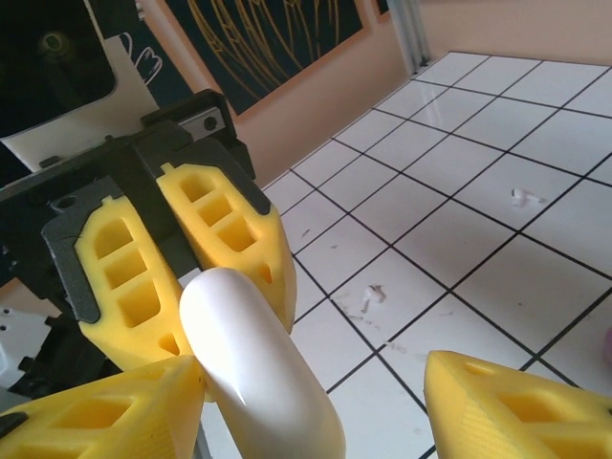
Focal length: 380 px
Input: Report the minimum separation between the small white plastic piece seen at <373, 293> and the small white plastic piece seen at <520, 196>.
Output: 18 centimeters.
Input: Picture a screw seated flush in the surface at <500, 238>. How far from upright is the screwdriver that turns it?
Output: 0°.
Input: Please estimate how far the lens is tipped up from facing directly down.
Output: 52°.
